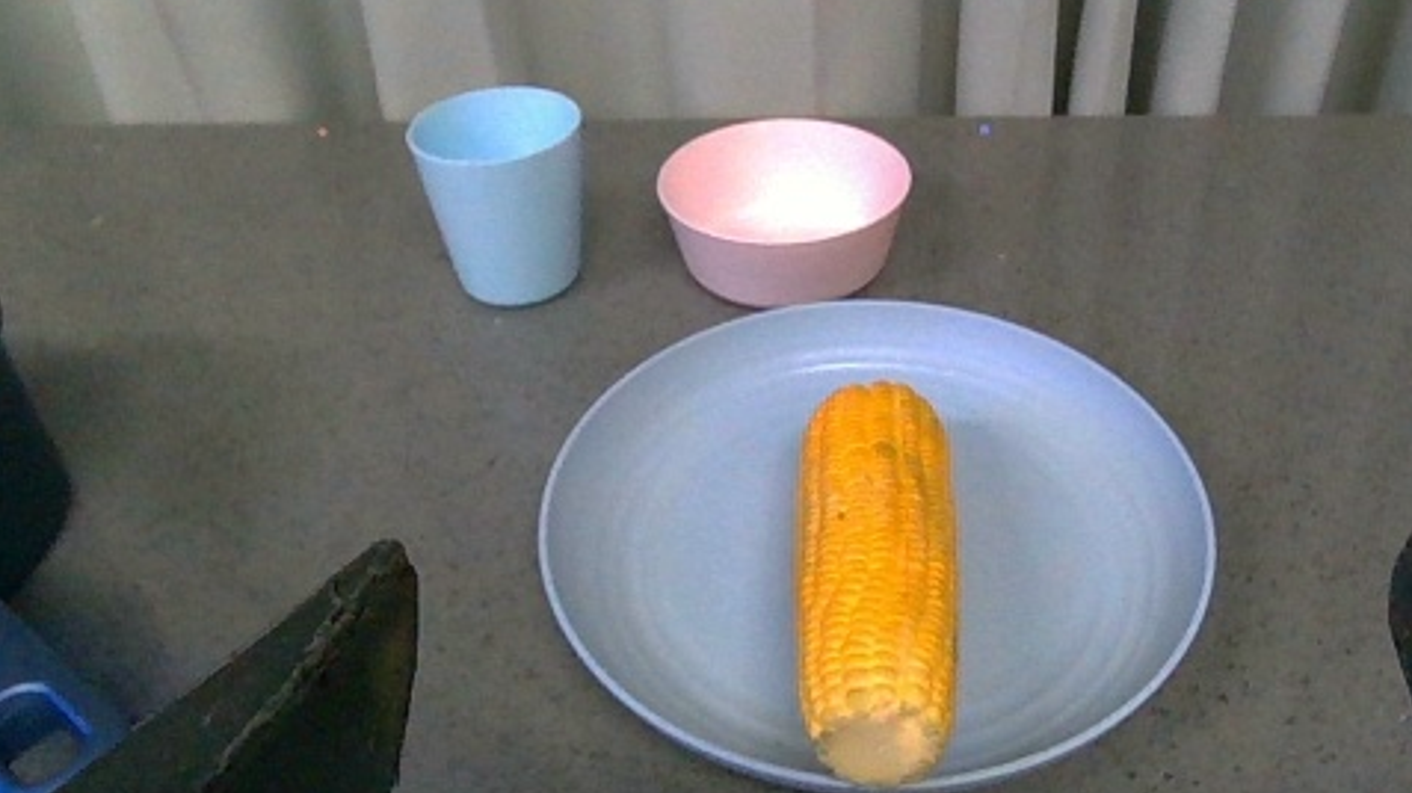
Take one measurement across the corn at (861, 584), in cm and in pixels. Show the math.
Physical size ≈ 4.6 cm
Edge pixels: (797, 584), (957, 584)
Apparent size = 957 − 797 = 160 px
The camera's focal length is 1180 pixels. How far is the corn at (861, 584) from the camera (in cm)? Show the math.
Distance = focal length × physical size / apparent size = 1180 × 4.6 / 160 = 33.9 cm
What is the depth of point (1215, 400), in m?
0.488
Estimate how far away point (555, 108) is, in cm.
55.1
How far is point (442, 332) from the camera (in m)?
0.537
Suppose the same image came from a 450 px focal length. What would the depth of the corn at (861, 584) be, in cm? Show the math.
Distance = focal length × physical size / apparent size = 450 × 4.6 / 160 = 12.9 cm
